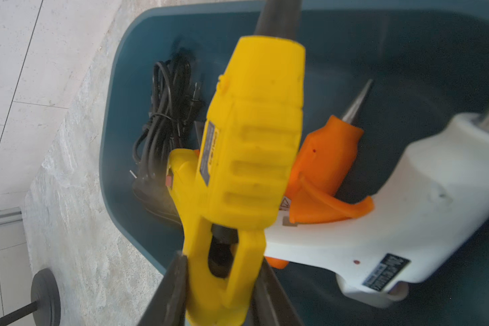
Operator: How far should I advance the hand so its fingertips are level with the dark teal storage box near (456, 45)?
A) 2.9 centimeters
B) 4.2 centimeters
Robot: A
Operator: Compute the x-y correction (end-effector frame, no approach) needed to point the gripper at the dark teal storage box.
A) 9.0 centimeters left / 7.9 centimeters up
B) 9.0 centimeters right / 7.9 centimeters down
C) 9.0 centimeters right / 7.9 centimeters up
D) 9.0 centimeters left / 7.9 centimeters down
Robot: C
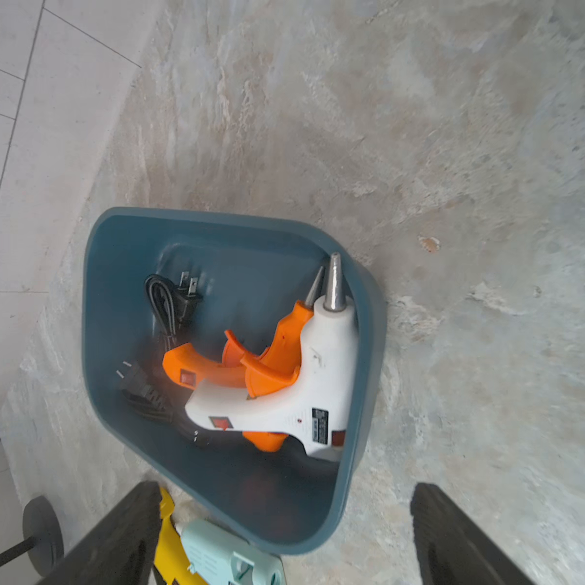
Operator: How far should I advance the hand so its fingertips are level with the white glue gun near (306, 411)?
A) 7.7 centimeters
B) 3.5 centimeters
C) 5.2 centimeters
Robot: A
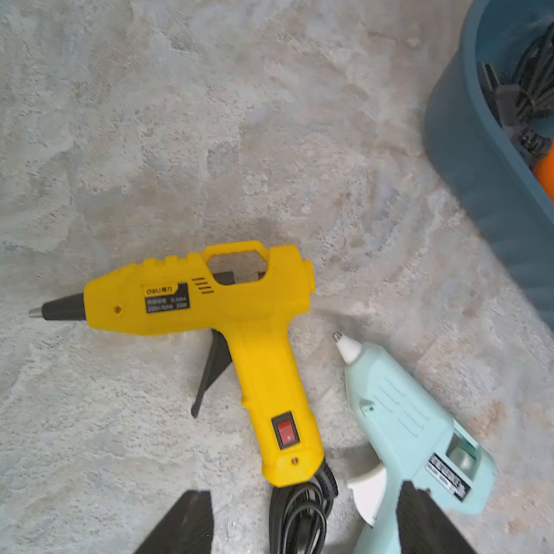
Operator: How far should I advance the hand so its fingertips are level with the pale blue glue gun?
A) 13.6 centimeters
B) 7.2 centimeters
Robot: B
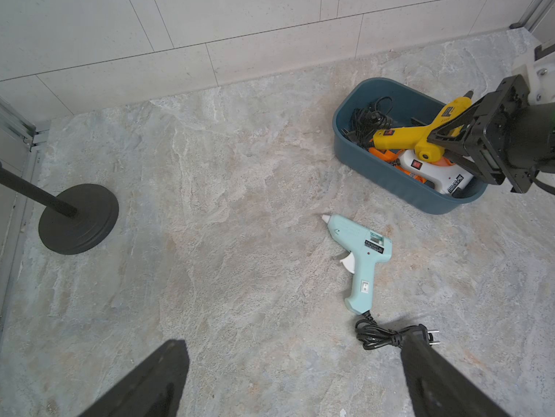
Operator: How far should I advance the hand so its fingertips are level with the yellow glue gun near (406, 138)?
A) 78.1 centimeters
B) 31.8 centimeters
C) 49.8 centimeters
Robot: B
